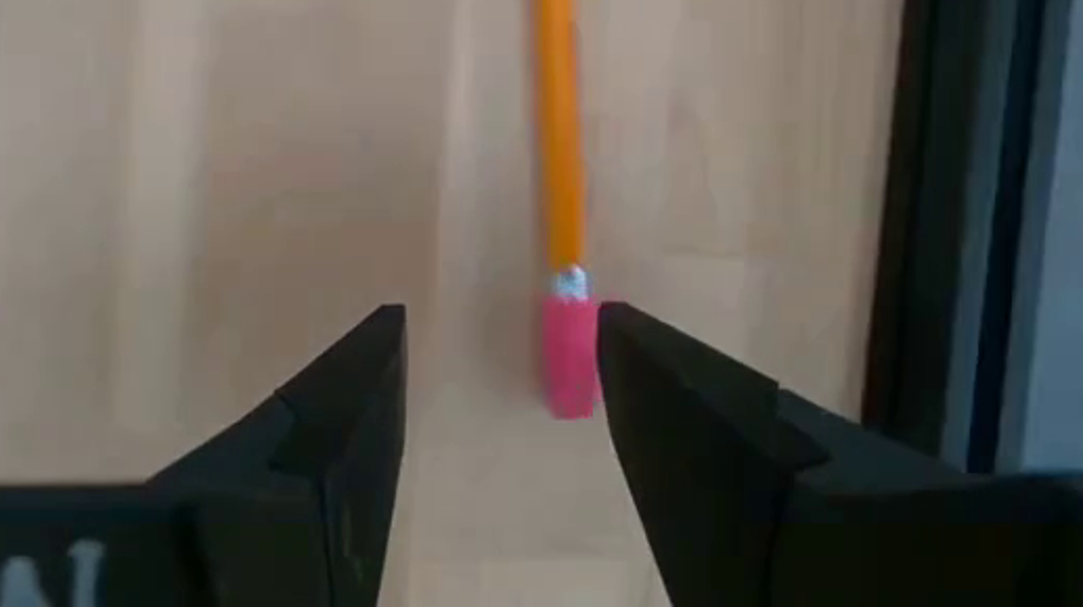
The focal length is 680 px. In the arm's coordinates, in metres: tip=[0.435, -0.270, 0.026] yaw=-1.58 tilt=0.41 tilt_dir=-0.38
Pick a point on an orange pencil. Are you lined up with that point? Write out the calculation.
Orange pencil: pixel (570, 306)
Where the gripper would land: (478, 327)
Offset right in the picture ≈ 0.018 m
Offset up in the picture ≈ 0.004 m
Picture right, in the arm's axes = (cos(yaw), sin(yaw)) = (cos(-1.58), sin(-1.58)) = (-0.009, -1.000)
Picture up, in the arm's axes = (-sin(yaw), cos(yaw)) = (1.000, -0.009)
Move = offset right × picture right + offset up × picture up = 0.018 × (-0.009, -1.000) + 0.004 × (1.000, -0.009) = (0.004, -0.018) m
New position = tip + move = (0.435, -0.270) + (0.004, -0.018) = (0.439, -0.288) m
Distance to move = √(0.004² + (-0.018)²) = 0.018 m
Lined up (within 0.02 m)? 0.018 < 0.02, so yes
